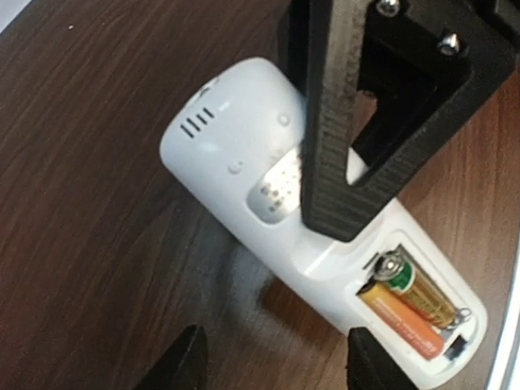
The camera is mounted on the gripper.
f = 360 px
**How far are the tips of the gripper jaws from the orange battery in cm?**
4

